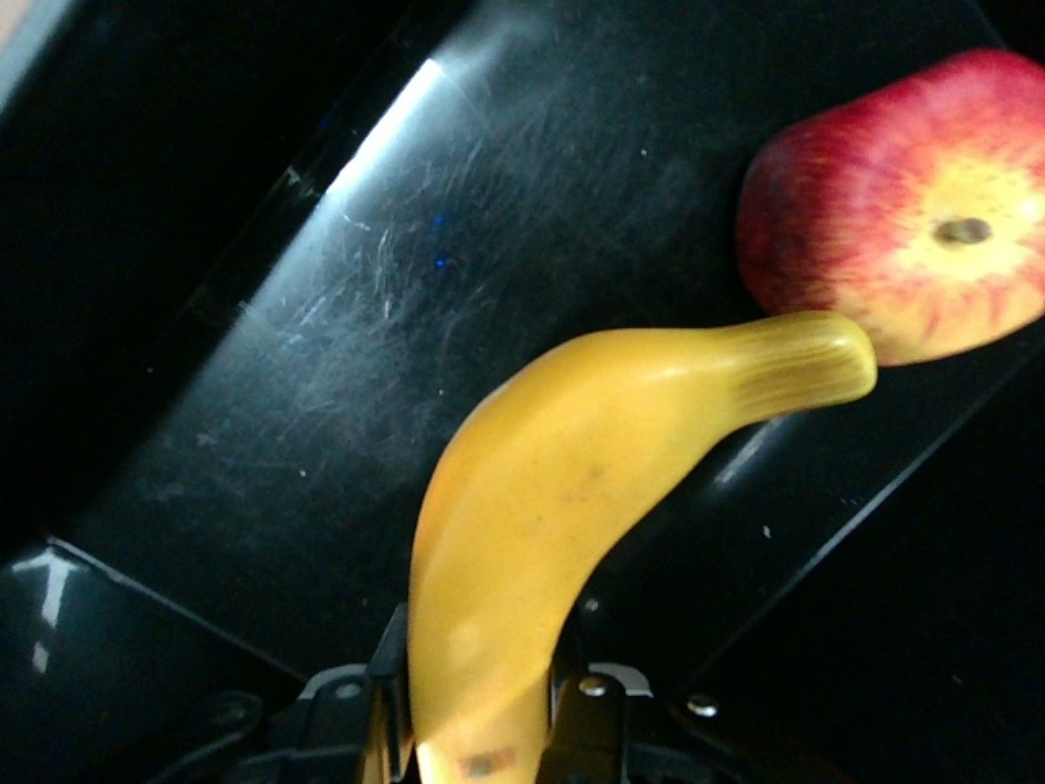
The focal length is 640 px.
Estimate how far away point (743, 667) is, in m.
0.228
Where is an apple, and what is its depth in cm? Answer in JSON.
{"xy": [913, 214], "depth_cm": 12.8}
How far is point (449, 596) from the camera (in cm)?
11.6
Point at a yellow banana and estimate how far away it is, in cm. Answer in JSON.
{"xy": [555, 523], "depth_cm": 11.3}
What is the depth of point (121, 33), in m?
0.084
